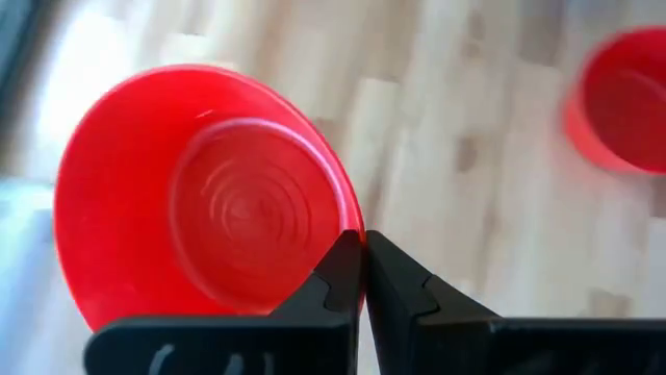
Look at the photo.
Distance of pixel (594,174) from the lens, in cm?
28.9

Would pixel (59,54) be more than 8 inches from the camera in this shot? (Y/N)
Y

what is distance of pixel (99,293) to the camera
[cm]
13.1

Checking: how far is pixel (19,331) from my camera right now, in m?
0.321

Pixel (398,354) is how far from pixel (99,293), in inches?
4.8

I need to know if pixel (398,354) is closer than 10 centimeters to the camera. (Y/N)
Y

